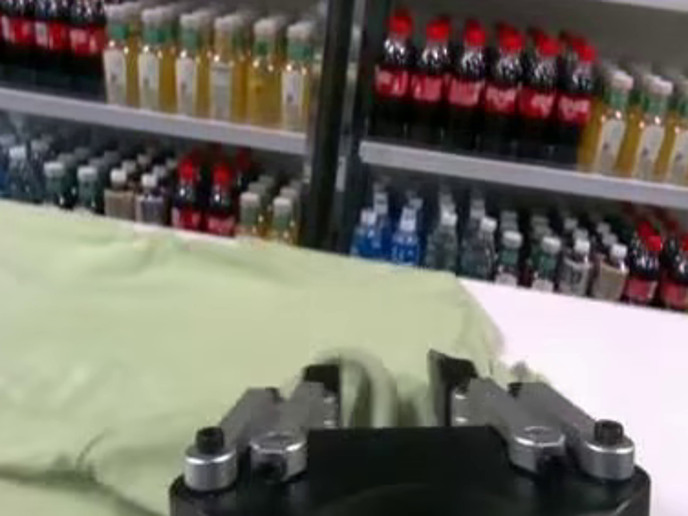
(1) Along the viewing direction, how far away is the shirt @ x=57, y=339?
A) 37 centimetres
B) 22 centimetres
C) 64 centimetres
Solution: A)
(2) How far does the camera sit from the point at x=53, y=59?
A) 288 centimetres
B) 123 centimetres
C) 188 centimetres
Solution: B)
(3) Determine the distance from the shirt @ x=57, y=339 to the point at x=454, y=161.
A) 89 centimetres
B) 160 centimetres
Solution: A)
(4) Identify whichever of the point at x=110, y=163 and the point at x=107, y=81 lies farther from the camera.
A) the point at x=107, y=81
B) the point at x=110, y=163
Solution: B)
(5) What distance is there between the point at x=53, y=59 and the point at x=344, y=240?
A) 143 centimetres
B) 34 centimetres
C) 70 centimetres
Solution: C)
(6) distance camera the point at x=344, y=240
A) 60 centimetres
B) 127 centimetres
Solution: B)
